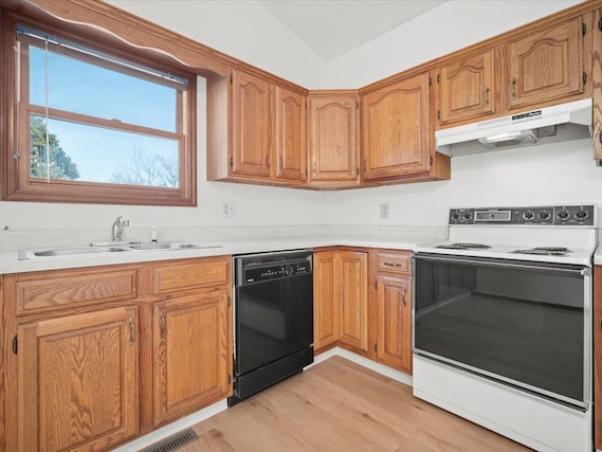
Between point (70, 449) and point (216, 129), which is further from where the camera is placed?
point (216, 129)

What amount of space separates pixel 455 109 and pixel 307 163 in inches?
47.3

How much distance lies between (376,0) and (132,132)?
2153 mm

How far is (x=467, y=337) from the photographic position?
1.77 metres

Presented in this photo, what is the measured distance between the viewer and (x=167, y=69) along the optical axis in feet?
7.17

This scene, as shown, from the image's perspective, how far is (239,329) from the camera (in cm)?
183

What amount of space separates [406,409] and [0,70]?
9.59 feet

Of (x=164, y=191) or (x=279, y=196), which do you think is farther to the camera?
(x=279, y=196)

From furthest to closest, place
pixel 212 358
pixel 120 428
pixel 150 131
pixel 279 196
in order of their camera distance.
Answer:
pixel 279 196 → pixel 150 131 → pixel 212 358 → pixel 120 428

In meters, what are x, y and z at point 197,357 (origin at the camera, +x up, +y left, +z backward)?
(-0.71, 0.57, -1.67)

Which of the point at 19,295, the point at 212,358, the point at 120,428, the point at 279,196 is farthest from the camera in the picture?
the point at 279,196

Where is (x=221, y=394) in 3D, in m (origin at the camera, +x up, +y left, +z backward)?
(-0.97, 0.46, -1.77)

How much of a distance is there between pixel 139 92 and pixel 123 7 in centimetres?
48

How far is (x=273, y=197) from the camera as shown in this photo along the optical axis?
9.39ft

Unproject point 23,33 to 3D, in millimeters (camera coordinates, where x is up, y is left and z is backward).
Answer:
(1043, 1503, -1632)

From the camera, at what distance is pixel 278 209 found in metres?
2.90

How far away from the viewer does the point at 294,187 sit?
2.98 m

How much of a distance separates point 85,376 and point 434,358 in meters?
1.85

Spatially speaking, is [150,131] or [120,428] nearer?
[120,428]

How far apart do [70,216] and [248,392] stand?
58.4 inches

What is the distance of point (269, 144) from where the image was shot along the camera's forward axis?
2.49 m

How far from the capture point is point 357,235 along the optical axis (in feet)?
10.0

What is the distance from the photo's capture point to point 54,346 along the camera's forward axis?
1238 millimetres
